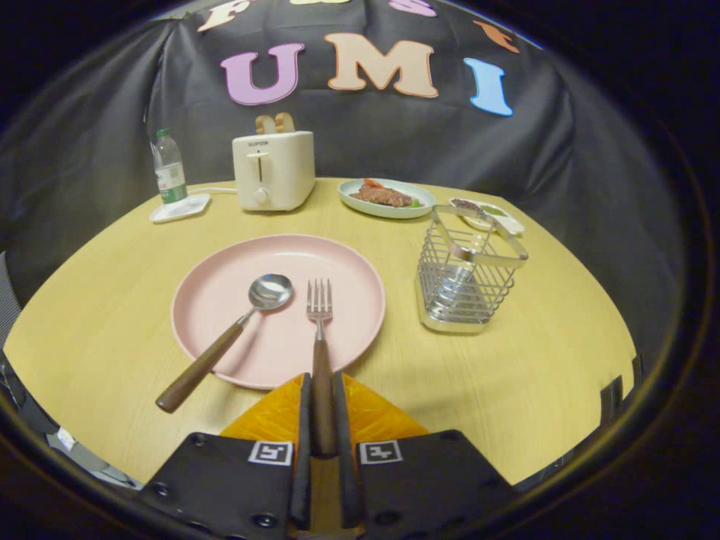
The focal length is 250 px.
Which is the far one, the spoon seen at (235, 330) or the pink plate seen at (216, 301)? the pink plate
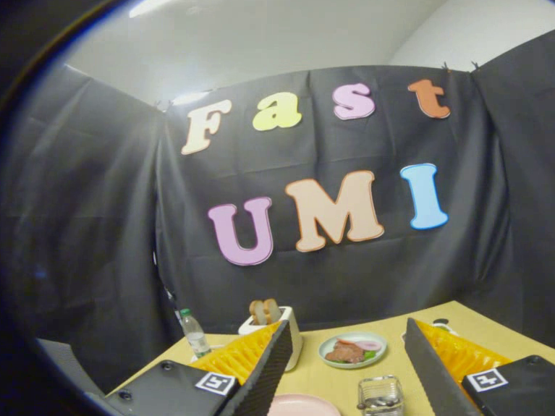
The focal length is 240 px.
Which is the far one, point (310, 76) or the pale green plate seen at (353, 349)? point (310, 76)
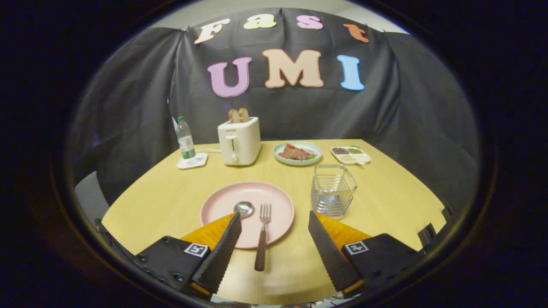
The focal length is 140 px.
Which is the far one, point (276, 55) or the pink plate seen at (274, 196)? point (276, 55)
